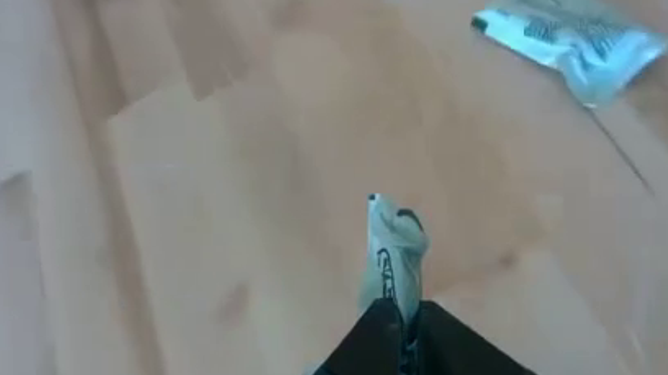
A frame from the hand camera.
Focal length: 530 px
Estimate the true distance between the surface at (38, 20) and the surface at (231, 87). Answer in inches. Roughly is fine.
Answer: 6in
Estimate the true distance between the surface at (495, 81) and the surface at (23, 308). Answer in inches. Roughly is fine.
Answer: 8in
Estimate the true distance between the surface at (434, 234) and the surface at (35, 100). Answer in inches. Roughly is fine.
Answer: 8in
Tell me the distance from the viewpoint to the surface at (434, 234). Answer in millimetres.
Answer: 168mm
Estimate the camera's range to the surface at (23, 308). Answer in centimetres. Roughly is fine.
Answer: 21cm
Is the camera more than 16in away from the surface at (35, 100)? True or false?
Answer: False
